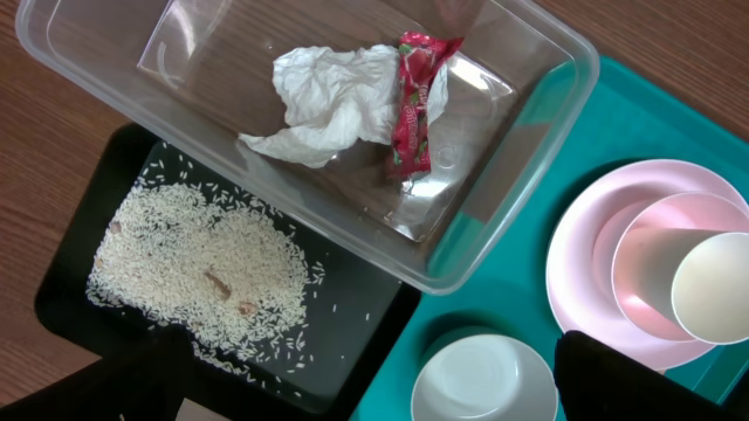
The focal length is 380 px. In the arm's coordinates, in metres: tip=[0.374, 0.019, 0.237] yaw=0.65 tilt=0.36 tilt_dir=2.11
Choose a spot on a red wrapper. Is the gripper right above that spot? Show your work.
Red wrapper: at (425, 50)
Spot straight below the gripper: (365, 239)
Gap right in the picture ~ 0.047 m
Gap up in the picture ~ 0.139 m
Picture right, in the arm's axes = (cos(yaw), sin(yaw)) = (cos(0.65), sin(0.65)) = (0.796, 0.605)
Picture up, in the arm's axes = (-sin(yaw), cos(yaw)) = (-0.605, 0.796)
Move = gap right * picture right + gap up * picture up = 0.047 * (0.796, 0.605) + 0.139 * (-0.605, 0.796) = (-0.047, 0.139) m
Target = tip + move = (0.374, 0.019) + (-0.047, 0.139) = (0.327, 0.158) m
Distance to move = sqrt((-0.047)**2 + 0.139**2) = 0.147 m
Lined up (within 0.02 m)? 0.147 >= 0.02, so no
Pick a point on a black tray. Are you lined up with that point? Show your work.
Black tray: at (355, 338)
Spot straight below the gripper: (365, 239)
Gap right in the picture ~ -0.007 m
Gap up in the picture ~ -0.107 m
Picture right, in the arm's axes = (cos(yaw), sin(yaw)) = (cos(0.65), sin(0.65)) = (0.796, 0.605)
Picture up, in the arm's axes = (-sin(yaw), cos(yaw)) = (-0.605, 0.796)
Move = gap right * picture right + gap up * picture up = -0.007 * (0.796, 0.605) + (-0.107) * (-0.605, 0.796) = (0.059, -0.089) m
Target = tip + move = (0.374, 0.019) + (0.059, -0.089) = (0.433, -0.070) m
Distance to move = sqrt(0.059**2 + (-0.089)**2) = 0.107 m
Lined up (within 0.02 m)? 0.107 >= 0.02, so no
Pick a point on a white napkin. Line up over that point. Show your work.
White napkin: at (336, 87)
Spot straight below the gripper: (365, 239)
Gap right in the picture ~ -0.023 m
Gap up in the picture ~ 0.108 m
Picture right, in the arm's axes = (cos(yaw), sin(yaw)) = (cos(0.65), sin(0.65)) = (0.796, 0.605)
Picture up, in the arm's axes = (-sin(yaw), cos(yaw)) = (-0.605, 0.796)
Move = gap right * picture right + gap up * picture up = -0.023 * (0.796, 0.605) + 0.108 * (-0.605, 0.796) = (-0.084, 0.072) m
Target = tip + move = (0.374, 0.019) + (-0.084, 0.072) = (0.290, 0.091) m
Distance to move = sqrt((-0.084)**2 + 0.072**2) = 0.111 m
Lined up to begin with (within 0.02 m)? 0.111 >= 0.02, so no
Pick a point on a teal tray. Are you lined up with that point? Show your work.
Teal tray: at (636, 124)
Spot straight below the gripper: (365, 239)
Gap right in the picture ~ 0.236 m
Gap up in the picture ~ 0.088 m
Picture right, in the arm's axes = (cos(yaw), sin(yaw)) = (cos(0.65), sin(0.65)) = (0.796, 0.605)
Picture up, in the arm's axes = (-sin(yaw), cos(yaw)) = (-0.605, 0.796)
Move = gap right * picture right + gap up * picture up = 0.236 * (0.796, 0.605) + 0.088 * (-0.605, 0.796) = (0.135, 0.213) m
Target = tip + move = (0.374, 0.019) + (0.135, 0.213) = (0.509, 0.232) m
Distance to move = sqrt(0.135**2 + 0.213**2) = 0.252 m
Lined up (within 0.02 m)? 0.252 >= 0.02, so no
